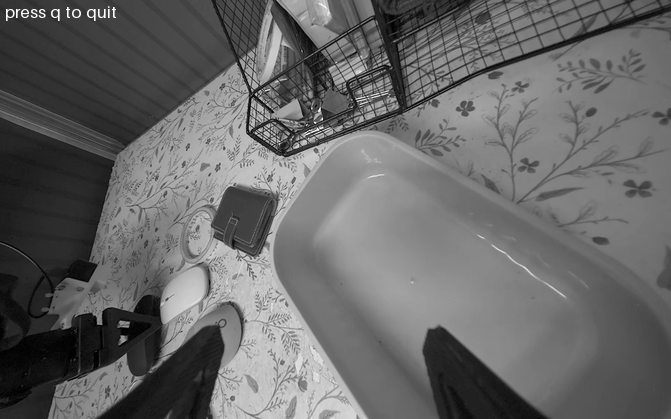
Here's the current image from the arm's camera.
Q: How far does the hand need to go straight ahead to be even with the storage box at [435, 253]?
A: Around 11.5cm forward.
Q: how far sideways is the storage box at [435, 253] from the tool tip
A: 10.1cm right, roughly.
